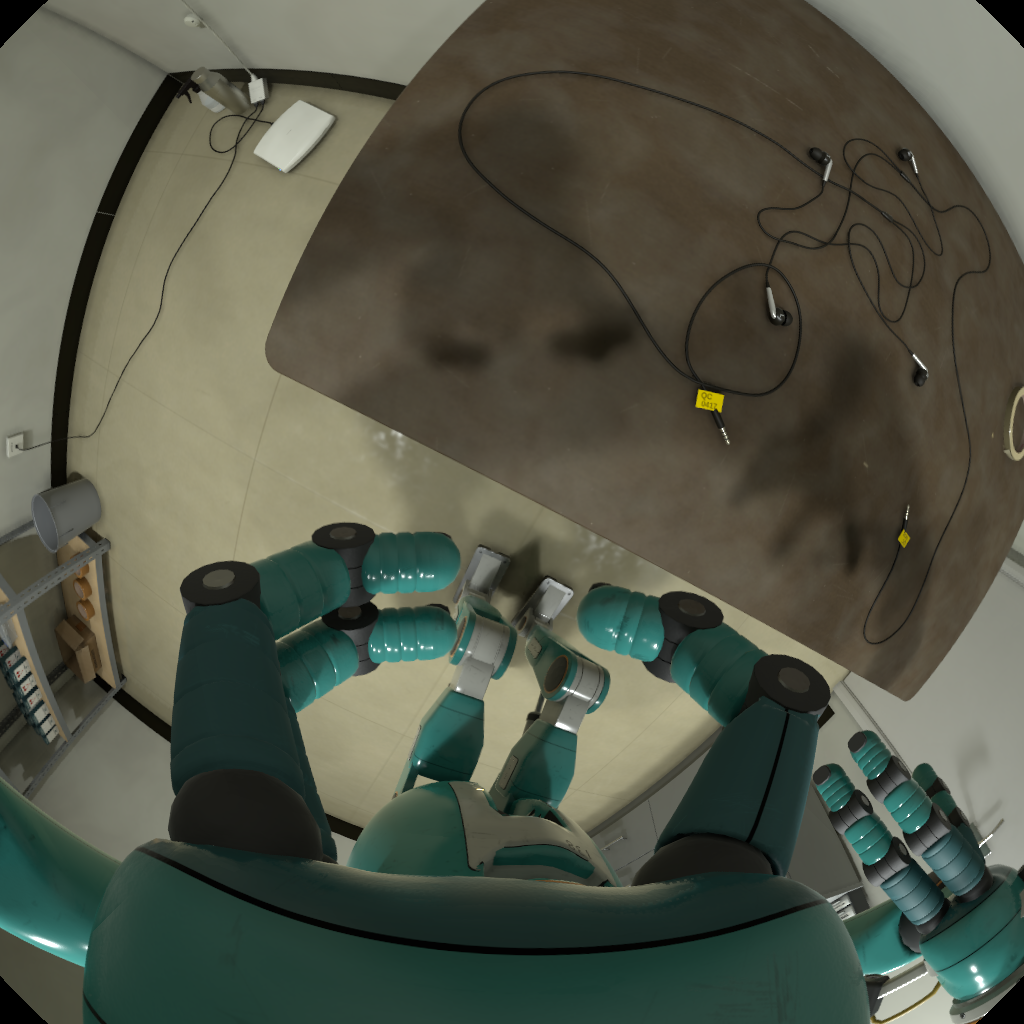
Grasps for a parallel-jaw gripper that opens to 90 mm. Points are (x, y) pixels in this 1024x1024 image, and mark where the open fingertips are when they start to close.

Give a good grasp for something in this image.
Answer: [[796, 166], [839, 162]]

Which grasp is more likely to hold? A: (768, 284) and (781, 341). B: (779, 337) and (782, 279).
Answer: B

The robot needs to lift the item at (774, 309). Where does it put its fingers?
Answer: [[748, 304], [799, 322]]

